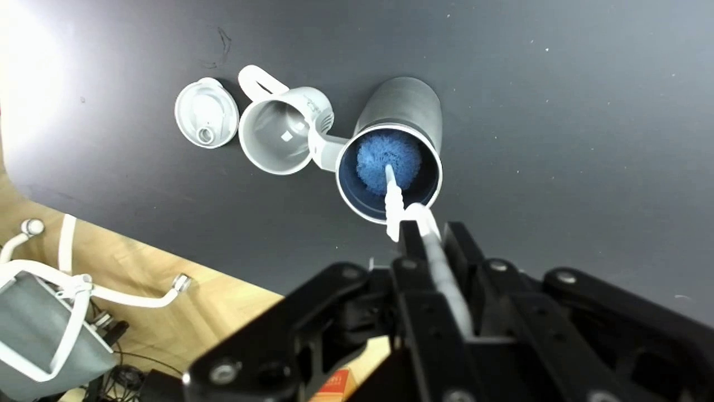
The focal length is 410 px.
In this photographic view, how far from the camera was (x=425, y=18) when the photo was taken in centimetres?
48.1

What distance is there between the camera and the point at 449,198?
569 millimetres

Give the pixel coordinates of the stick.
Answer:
(395, 206)

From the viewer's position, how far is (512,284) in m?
0.118

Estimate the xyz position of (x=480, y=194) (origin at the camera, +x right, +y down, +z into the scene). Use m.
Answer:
(0.166, -0.012, 0.560)

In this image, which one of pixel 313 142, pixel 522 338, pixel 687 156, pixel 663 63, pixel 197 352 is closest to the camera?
pixel 522 338

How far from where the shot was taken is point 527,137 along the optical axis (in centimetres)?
52.0

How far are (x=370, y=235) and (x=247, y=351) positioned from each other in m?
0.524

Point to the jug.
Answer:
(405, 104)

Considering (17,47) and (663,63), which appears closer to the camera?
(663,63)

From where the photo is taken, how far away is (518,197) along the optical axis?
55.4 centimetres

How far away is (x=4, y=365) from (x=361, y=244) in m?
1.230

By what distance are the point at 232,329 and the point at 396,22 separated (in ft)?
5.031

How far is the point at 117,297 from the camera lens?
139.7cm

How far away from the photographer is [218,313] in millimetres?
1680

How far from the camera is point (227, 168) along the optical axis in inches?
23.56

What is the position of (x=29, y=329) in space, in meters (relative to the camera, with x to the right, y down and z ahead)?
(-0.964, 0.371, 1.200)

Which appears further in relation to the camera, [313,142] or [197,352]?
[197,352]
